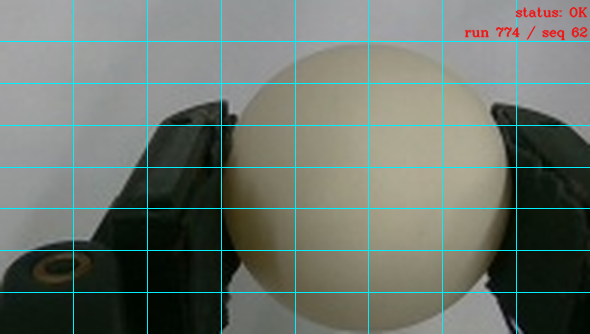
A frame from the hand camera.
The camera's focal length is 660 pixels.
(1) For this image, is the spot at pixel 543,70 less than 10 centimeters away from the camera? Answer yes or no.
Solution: no
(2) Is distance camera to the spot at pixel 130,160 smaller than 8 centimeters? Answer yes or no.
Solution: no
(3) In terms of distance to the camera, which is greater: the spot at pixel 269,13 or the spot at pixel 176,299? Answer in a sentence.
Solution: For the spot at pixel 269,13 versus the spot at pixel 176,299, the deeper object is the spot at pixel 269,13.
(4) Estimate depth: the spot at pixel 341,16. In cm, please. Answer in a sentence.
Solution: The distance between the lens and the spot at pixel 341,16 is 19.1 centimeters.
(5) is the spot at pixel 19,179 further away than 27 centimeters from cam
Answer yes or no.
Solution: no
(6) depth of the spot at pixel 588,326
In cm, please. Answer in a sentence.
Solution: The spot at pixel 588,326 appears at a camera distance of 7.3 centimeters.
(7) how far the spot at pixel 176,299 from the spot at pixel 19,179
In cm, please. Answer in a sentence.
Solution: The estimated distance from the spot at pixel 19,179 to the spot at pixel 176,299 is 12.0 centimeters.
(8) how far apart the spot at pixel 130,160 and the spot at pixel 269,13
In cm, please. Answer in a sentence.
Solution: The Euclidean distance from the spot at pixel 130,160 to the spot at pixel 269,13 measures 5.9 centimeters.
